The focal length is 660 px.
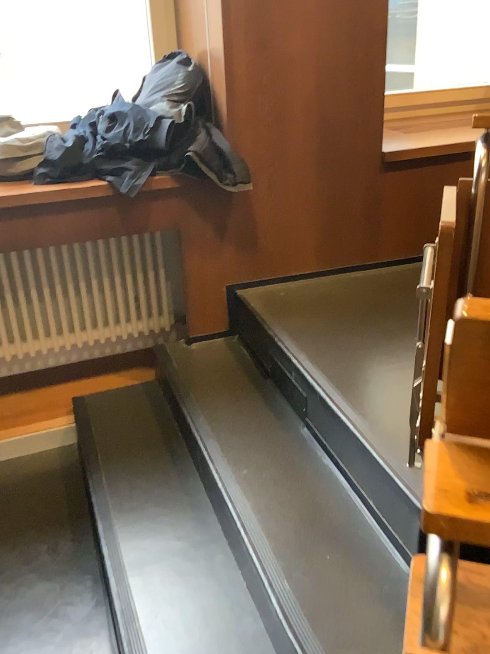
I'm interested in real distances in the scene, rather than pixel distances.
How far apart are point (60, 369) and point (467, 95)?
2401mm

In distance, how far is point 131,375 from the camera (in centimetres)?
275

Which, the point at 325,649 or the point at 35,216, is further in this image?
the point at 35,216

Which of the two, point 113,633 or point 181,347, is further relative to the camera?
point 181,347

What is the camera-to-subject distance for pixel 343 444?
170cm

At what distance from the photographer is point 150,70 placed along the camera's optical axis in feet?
7.86

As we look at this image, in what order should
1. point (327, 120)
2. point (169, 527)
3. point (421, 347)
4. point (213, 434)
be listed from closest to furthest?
1. point (421, 347)
2. point (169, 527)
3. point (213, 434)
4. point (327, 120)

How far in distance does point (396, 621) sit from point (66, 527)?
3.68 feet

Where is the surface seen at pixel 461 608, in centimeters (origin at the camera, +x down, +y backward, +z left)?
(27, -65, -21)

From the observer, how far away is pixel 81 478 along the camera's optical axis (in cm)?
229

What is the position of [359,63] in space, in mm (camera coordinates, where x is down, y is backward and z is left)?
(-916, -2262, -398)

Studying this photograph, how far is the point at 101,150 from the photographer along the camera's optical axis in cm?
218

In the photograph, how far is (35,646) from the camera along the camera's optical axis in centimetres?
174

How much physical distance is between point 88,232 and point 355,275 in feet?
3.48

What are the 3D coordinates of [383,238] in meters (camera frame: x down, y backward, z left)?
(-0.35, -2.63, -0.56)

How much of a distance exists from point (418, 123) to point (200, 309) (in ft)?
4.65

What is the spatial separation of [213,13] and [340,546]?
1618mm

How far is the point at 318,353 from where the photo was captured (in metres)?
2.05

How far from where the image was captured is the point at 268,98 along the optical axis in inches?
87.9

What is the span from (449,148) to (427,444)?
220cm

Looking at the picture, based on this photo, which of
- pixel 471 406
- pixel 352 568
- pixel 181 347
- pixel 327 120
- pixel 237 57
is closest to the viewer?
pixel 471 406

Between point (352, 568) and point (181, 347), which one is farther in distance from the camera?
point (181, 347)

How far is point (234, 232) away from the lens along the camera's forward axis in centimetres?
240
